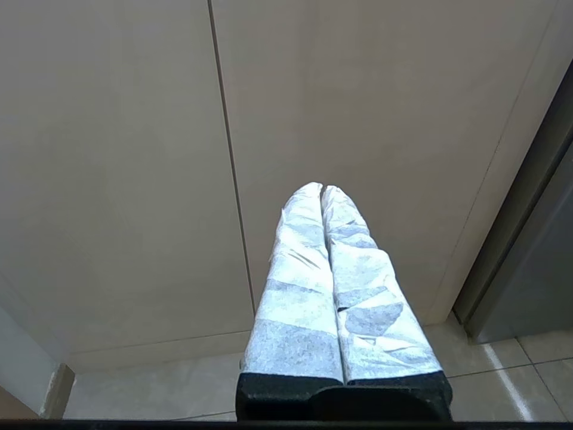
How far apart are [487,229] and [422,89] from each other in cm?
46.3

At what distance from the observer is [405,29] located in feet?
1.879

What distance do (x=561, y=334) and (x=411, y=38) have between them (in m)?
1.084

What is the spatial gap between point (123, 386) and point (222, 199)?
2.554ft

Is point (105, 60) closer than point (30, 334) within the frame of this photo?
Yes

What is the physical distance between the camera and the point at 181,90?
2.011ft

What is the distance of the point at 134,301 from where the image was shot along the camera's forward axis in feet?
3.225

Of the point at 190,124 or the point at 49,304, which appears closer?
the point at 190,124

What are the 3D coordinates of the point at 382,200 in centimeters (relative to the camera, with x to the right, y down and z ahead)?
(20.2, -3.0, 81.5)

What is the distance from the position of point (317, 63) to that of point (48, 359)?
1093mm

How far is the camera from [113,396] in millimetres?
1159

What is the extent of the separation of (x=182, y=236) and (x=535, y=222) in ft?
2.475

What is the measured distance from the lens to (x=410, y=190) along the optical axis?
0.808 meters

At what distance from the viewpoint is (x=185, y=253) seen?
880 millimetres

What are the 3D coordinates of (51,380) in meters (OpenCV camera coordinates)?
(-0.677, 0.477, 1.104)

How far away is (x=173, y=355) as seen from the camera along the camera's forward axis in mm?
1200

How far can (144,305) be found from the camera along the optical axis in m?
1.000

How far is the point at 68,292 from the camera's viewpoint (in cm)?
93.2

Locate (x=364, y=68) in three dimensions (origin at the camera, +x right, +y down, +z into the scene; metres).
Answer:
(0.123, -0.229, 0.610)

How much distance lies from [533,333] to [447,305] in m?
0.271
